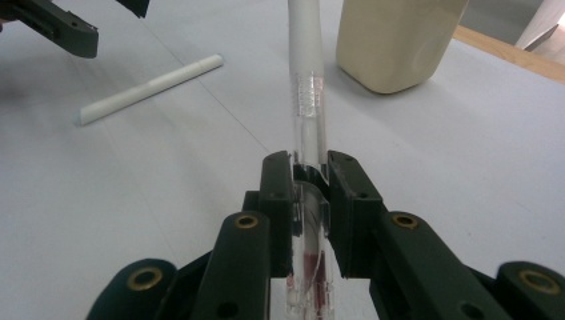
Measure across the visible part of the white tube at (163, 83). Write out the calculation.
Real size ≈ 13.9 cm
Opposite edges: (78, 118), (223, 60)
Apparent size = √((223 − 78)² + (118 − 60)²) = 156 px
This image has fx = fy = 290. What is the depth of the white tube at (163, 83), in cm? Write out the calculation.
Depth = focal length × real size ÷ apparent size = 290 × 13.9 ÷ 156 = 25.8 cm
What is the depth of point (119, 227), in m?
0.176
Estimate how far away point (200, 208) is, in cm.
18.6
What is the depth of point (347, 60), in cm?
27.9
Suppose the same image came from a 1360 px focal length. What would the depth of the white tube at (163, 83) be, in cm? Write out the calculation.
Depth = focal length × real size ÷ apparent size = 1360 × 13.9 ÷ 156 = 121.2 cm
